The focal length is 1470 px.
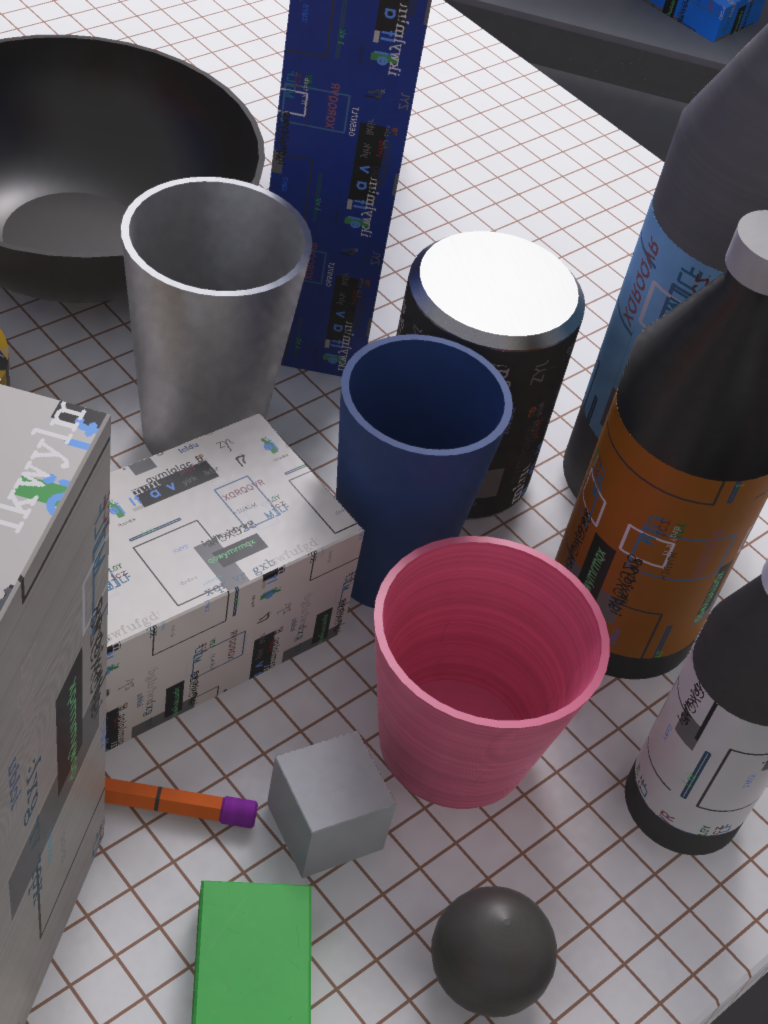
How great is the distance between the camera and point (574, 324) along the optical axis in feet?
1.952

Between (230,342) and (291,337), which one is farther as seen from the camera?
(291,337)

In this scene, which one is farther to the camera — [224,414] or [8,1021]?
[224,414]

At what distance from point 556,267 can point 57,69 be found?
0.315 metres

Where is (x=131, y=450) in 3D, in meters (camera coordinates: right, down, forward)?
(-0.113, -0.028, 0.659)

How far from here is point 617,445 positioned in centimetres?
54.4

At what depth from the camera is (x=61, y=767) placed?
43.0 centimetres

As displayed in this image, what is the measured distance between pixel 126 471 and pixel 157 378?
6.5cm

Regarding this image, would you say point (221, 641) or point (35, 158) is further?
point (35, 158)

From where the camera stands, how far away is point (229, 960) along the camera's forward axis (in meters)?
0.486

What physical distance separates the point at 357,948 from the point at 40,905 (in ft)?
0.393

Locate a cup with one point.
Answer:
[203,332]

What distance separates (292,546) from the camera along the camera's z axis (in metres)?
0.549

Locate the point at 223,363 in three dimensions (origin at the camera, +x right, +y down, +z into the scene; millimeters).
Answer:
(-65, -60, 596)

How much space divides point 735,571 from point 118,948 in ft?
1.056

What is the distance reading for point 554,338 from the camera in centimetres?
58.7

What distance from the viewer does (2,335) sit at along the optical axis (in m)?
0.532

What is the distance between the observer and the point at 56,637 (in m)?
0.381
